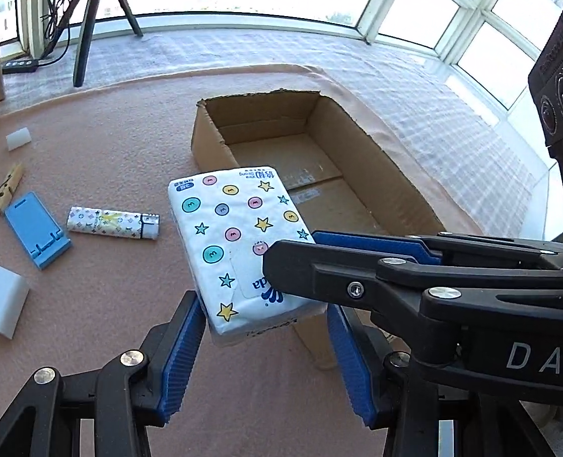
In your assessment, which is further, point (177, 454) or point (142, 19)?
point (142, 19)

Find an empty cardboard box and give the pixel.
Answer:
[265, 100]

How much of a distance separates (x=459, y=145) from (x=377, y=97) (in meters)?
0.222

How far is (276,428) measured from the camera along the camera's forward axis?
0.191 meters

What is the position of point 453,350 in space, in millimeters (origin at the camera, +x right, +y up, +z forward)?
(36, -26, 54)

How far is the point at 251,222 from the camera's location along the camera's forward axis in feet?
0.395

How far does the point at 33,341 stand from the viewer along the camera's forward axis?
0.160 metres

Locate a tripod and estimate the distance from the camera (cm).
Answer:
(90, 17), 27.9 cm

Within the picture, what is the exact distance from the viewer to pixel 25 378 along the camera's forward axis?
142 millimetres

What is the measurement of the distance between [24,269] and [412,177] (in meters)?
0.482

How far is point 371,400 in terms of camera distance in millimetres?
66

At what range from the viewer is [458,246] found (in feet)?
0.359

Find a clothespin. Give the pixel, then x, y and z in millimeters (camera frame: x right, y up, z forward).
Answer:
[7,188], at (-248, 34, 198)

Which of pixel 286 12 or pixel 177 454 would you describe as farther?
pixel 286 12

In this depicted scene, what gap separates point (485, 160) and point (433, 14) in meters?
0.838

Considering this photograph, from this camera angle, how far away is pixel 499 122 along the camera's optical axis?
99.2 centimetres

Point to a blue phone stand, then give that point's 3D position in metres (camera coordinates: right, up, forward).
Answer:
(36, 236), at (-0.202, -0.009, 0.197)

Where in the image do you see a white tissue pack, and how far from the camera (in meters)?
[235, 236], 0.116 meters

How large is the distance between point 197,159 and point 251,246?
209mm

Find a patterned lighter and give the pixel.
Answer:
(114, 223)

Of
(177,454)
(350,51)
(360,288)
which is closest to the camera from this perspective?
(360,288)

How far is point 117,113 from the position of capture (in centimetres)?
30.8

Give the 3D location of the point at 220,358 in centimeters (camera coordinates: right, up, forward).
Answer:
(-4.4, -9.5, 20.9)
